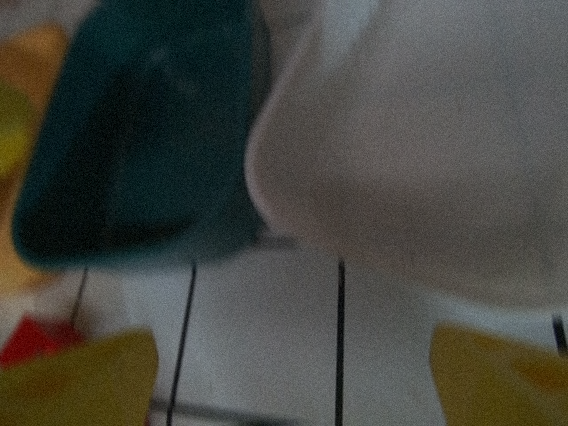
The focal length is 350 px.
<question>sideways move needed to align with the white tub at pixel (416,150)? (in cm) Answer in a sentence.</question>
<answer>The sideways correction needed to align the end effector with the white tub at pixel (416,150) is 8cm to the right.</answer>
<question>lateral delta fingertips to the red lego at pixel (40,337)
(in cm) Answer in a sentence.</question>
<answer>Centering the tool tip on the red lego at pixel (40,337) calls for a sideways translation of 16cm to the left.</answer>
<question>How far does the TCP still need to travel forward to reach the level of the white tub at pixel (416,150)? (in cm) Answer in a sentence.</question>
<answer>Depth-wise, along the approach, the white tub at pixel (416,150) lies in front of the fingers by 14cm.</answer>
